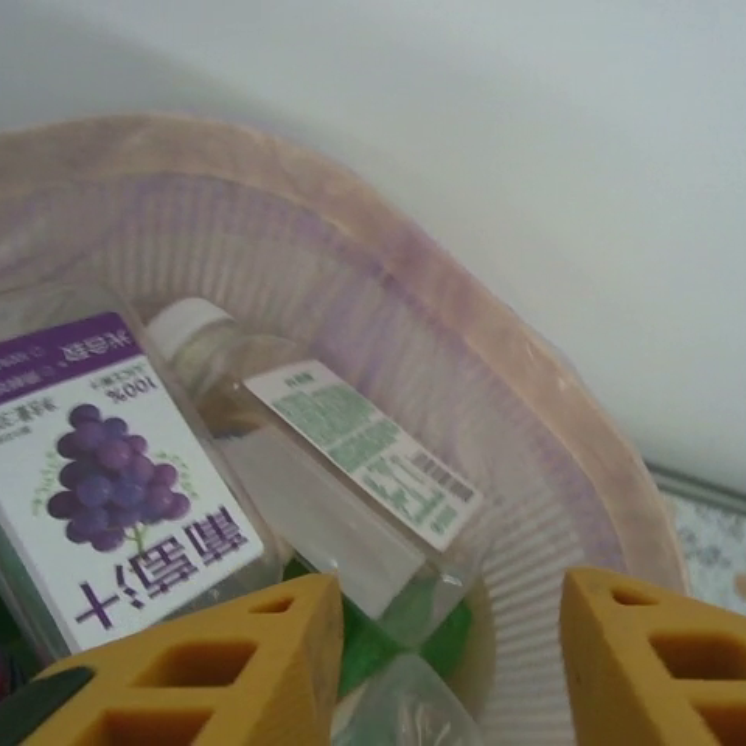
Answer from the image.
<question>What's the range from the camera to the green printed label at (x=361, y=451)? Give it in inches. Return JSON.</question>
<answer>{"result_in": 9.1}</answer>
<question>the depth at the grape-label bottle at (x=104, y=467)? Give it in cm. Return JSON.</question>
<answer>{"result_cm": 17.4}</answer>
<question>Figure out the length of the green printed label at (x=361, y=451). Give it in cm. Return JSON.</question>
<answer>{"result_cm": 9.4}</answer>
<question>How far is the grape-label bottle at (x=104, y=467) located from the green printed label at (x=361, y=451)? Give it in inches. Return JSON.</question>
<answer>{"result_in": 3.4}</answer>
